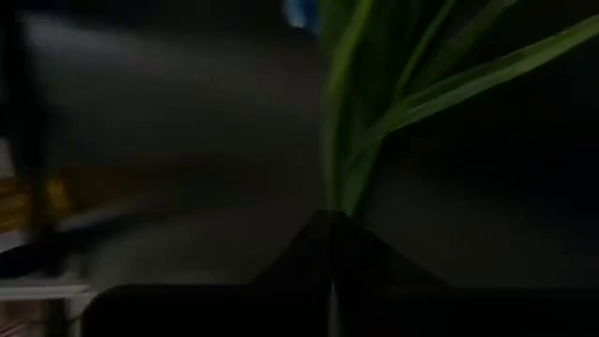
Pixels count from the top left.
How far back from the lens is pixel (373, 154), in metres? Approximately 0.133 metres.
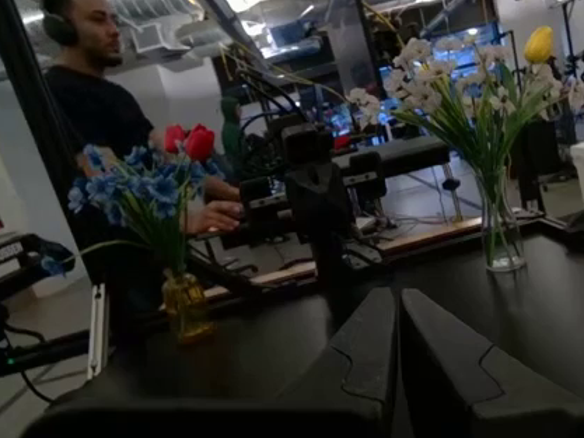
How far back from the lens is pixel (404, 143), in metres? Approximately 1.439 metres.
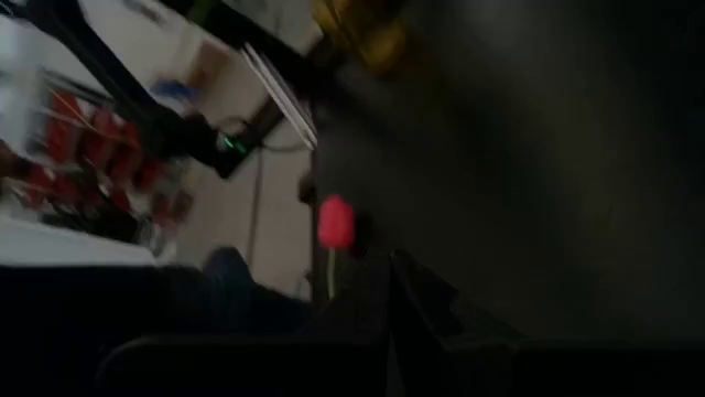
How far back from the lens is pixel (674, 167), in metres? Approximately 0.168 metres.
